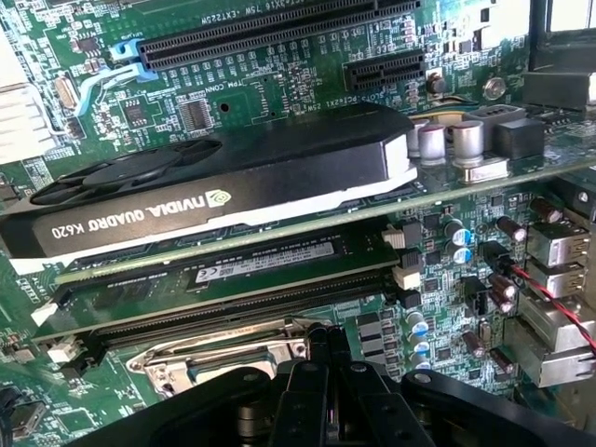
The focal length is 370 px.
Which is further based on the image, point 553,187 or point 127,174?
point 553,187

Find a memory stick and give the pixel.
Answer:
(262, 262)

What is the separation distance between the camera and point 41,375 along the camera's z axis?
17.8 cm

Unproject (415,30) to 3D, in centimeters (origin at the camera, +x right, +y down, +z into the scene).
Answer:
(4.0, -6.7, 12.4)

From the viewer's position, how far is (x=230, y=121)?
0.13 meters

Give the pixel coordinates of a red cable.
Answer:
(562, 306)

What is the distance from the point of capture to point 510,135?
0.255 ft

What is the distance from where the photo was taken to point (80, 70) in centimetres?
12.2

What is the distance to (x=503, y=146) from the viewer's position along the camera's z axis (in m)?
0.08

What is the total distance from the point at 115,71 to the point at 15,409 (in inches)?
7.03

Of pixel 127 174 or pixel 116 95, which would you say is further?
pixel 116 95

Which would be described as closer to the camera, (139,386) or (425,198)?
(425,198)

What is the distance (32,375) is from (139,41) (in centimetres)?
16.6

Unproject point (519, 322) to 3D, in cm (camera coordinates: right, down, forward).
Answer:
(10.9, 4.7, 17.8)

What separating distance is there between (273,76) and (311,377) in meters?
0.10

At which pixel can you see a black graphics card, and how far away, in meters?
(215,186), 0.070 meters

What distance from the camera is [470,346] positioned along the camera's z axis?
0.18m

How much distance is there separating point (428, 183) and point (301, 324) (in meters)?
0.11

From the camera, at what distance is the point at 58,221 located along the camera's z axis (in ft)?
0.23

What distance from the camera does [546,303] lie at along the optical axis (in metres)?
0.16
